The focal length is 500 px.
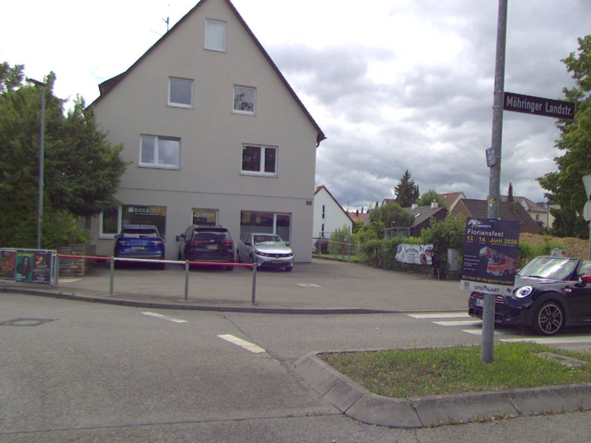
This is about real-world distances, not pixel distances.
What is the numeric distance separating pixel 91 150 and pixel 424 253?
13.5 m

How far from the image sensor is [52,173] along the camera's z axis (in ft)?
55.8

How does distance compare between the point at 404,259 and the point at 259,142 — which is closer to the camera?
the point at 404,259

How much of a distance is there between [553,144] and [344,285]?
8.08m

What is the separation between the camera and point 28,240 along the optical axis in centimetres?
1635

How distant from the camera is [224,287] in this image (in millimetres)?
13264

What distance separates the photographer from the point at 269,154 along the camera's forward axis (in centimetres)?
2986

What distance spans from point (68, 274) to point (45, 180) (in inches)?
143

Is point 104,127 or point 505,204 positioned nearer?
point 104,127

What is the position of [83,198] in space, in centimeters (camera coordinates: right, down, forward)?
(-832, -87, 1955)

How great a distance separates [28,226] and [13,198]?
1112 mm

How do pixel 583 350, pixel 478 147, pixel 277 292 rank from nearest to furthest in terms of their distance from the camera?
pixel 478 147 → pixel 583 350 → pixel 277 292

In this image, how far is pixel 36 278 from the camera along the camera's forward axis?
1318 cm

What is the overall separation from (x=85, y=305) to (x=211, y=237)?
796 cm

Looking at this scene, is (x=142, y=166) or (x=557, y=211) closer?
(x=142, y=166)

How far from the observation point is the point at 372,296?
12806 mm

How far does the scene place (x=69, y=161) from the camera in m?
18.1

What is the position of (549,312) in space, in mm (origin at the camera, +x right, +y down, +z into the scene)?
(4615, 1599, 9048)

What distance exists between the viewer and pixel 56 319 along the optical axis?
28.8 feet

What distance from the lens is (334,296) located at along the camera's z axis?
40.9 ft

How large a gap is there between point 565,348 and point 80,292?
1017cm

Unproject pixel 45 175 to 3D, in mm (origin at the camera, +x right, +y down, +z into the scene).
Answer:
(-8573, -1512, 17131)

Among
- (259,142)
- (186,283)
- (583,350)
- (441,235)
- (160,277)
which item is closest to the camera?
(583,350)
